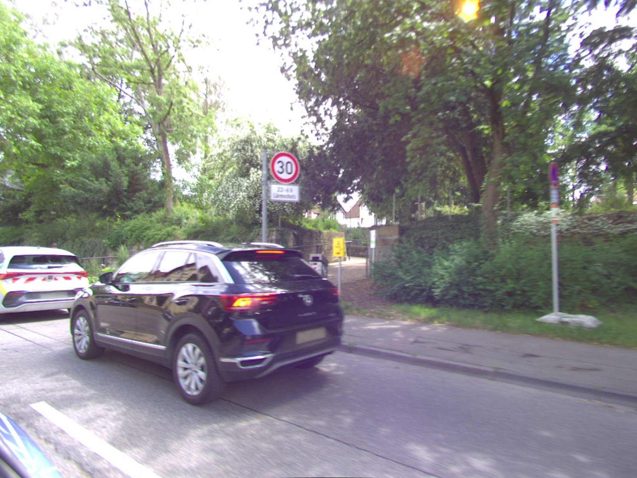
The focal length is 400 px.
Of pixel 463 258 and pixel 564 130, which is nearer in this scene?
pixel 564 130

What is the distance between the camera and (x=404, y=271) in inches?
343

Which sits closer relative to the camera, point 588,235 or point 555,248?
point 555,248

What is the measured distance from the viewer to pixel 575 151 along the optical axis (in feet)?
26.4

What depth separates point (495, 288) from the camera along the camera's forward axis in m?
7.65

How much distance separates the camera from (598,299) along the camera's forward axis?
23.1 ft

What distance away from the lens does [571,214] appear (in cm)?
961

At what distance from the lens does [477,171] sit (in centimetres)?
1240

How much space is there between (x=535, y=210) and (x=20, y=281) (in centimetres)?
1217

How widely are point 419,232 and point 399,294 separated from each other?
2.81m

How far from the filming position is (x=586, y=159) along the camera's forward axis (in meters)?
7.71

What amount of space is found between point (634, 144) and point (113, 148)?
21.9m

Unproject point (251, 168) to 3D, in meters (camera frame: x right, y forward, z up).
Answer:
(-2.55, 15.12, 2.59)

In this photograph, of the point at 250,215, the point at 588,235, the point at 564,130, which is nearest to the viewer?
the point at 564,130

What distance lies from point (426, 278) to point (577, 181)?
3481mm

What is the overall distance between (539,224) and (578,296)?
3046 millimetres

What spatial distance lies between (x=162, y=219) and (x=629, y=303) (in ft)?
60.3

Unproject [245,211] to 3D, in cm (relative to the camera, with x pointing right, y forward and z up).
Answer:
(-272, 1500, 100)

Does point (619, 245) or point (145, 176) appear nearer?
point (619, 245)

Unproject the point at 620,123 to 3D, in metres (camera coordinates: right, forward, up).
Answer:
(5.56, 7.14, 2.07)

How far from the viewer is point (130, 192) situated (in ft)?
73.6

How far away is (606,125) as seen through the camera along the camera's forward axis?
7.15m

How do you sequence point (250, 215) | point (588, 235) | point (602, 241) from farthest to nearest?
point (250, 215) > point (588, 235) > point (602, 241)
